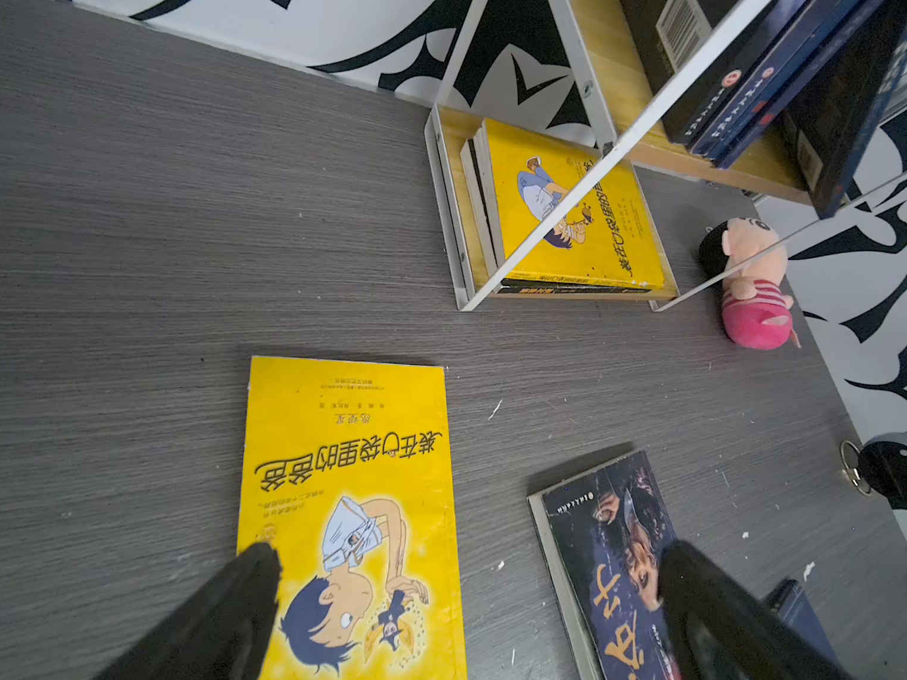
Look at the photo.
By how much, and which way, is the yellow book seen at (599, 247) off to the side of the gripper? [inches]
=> 5.6 inches to the right.
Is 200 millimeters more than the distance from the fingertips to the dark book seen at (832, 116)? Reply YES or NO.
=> NO.
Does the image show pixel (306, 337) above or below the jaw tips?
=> Above.
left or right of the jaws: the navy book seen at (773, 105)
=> Right.
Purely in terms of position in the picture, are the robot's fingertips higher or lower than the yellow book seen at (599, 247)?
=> Lower.
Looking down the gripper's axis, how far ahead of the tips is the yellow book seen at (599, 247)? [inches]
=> 13.3 inches.
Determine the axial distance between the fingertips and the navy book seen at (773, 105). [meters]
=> 0.177 meters.
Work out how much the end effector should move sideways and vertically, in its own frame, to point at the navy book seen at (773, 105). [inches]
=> 6.5 inches to the right / 3.8 inches up.
